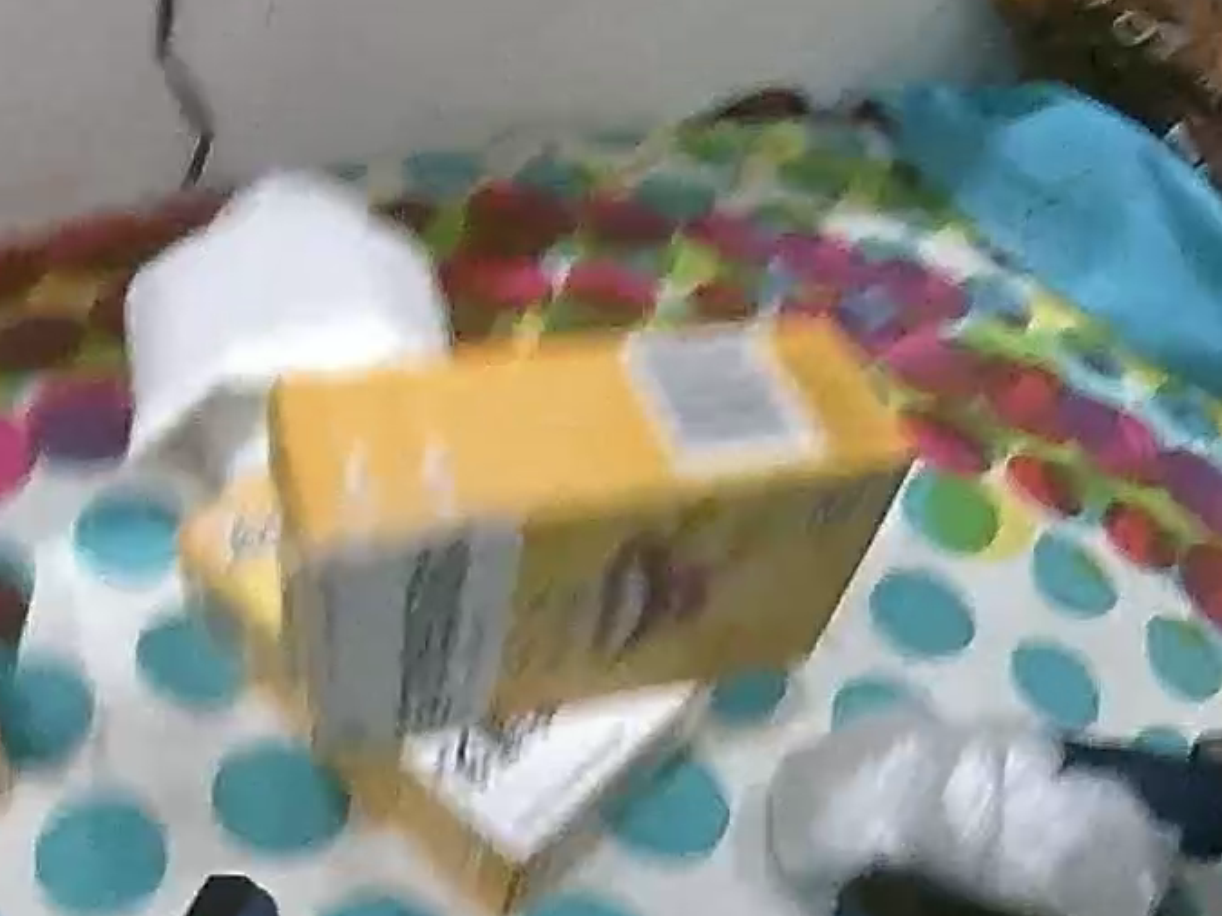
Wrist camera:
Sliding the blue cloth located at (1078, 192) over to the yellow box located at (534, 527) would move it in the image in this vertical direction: down.
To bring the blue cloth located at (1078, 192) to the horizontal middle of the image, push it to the left.
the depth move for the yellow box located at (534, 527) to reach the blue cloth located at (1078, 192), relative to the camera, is farther
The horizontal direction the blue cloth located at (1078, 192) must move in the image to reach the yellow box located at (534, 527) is left.
